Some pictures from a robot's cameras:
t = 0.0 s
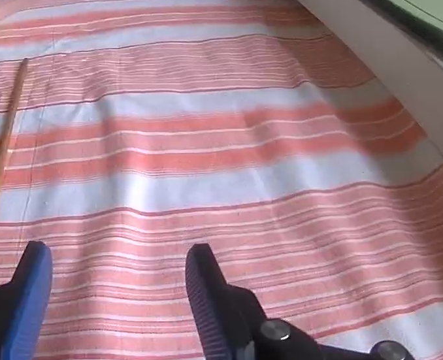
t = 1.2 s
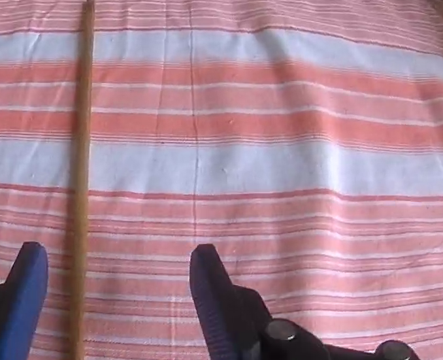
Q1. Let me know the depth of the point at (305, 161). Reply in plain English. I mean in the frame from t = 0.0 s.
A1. The depth is 0.245 metres.

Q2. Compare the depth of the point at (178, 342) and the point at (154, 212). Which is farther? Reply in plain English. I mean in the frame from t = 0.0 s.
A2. The farther one is the point at (154, 212).

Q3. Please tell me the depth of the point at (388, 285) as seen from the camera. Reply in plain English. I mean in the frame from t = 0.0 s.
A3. Looks like 0.185 metres.

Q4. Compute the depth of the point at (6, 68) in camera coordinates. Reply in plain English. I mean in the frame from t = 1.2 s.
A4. Maybe 0.197 metres.

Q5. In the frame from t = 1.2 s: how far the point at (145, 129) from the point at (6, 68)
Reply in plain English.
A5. Roughly 0.093 metres in a straight line.

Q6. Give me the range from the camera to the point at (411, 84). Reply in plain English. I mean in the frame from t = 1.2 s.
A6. Approximately 0.227 metres.

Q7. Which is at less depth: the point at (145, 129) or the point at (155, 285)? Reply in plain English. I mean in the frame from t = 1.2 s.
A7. I'd say the point at (155, 285).

